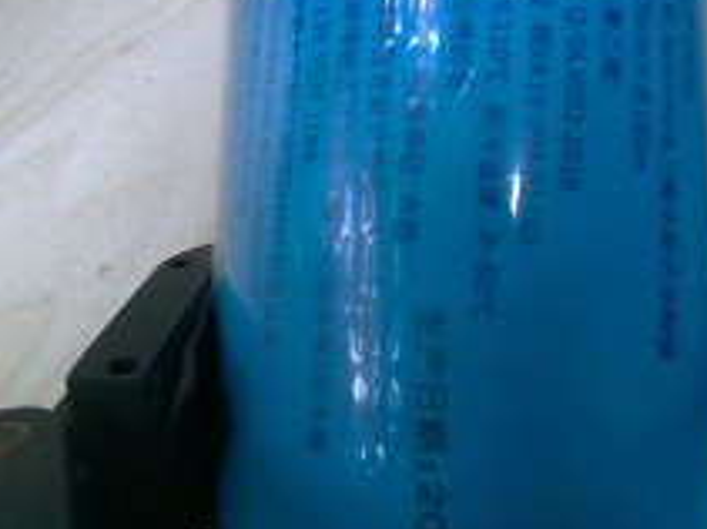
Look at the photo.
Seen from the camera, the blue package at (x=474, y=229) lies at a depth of 63 millimetres.
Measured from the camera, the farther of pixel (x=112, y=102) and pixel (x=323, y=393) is pixel (x=112, y=102).
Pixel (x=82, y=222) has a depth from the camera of 169 millimetres.
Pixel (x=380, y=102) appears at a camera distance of 66 millimetres.
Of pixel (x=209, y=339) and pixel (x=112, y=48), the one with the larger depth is pixel (x=112, y=48).
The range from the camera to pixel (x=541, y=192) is 64 millimetres.
